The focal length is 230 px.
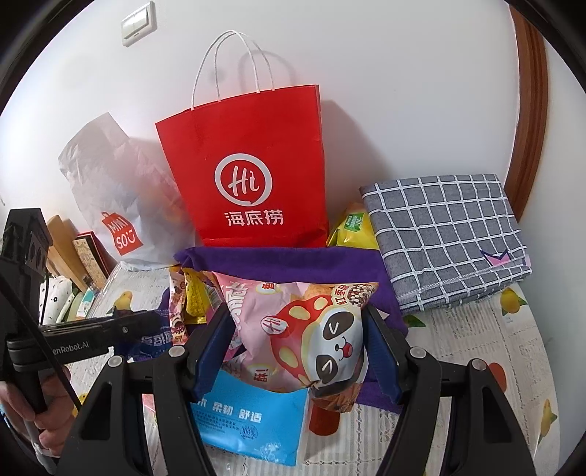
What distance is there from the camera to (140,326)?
0.142 metres

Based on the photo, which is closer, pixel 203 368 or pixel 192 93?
pixel 203 368

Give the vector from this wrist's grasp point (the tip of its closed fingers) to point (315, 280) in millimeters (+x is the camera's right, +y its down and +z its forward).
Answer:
(25, 12, 218)

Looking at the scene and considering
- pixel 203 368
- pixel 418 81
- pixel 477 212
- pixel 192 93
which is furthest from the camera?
pixel 477 212

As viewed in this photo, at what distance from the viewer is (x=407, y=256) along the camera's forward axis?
0.989 feet

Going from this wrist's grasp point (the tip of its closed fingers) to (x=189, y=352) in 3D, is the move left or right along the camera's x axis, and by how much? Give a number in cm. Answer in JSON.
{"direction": "left", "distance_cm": 4.3}

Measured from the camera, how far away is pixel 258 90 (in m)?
0.308

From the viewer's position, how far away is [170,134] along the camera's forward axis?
0.249m

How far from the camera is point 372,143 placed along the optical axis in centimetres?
36.1

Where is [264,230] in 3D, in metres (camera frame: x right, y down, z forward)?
(-0.053, -0.029, 0.357)

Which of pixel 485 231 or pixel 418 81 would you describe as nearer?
pixel 418 81

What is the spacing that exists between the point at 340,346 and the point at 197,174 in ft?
0.987

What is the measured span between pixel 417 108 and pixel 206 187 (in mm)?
384

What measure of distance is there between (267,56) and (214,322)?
391mm

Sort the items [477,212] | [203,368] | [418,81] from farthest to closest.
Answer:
[477,212] → [418,81] → [203,368]

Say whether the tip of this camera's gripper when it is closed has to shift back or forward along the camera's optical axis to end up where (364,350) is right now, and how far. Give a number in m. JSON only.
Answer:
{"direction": "back", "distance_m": 0.027}

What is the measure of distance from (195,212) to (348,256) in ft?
0.844

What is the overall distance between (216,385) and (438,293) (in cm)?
29.6

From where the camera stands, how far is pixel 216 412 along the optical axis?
0.163 m

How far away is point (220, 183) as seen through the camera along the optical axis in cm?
30.2

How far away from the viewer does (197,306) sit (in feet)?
0.967

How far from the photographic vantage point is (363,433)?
179 mm

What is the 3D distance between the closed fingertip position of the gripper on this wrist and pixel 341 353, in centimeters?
4.3

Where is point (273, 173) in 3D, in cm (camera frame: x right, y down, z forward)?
(-3.3, -10.1, 28.8)

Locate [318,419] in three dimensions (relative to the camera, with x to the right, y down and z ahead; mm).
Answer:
(23, 189, 199)

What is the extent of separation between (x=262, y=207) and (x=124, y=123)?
39.3cm

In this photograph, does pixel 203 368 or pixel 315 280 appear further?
pixel 315 280
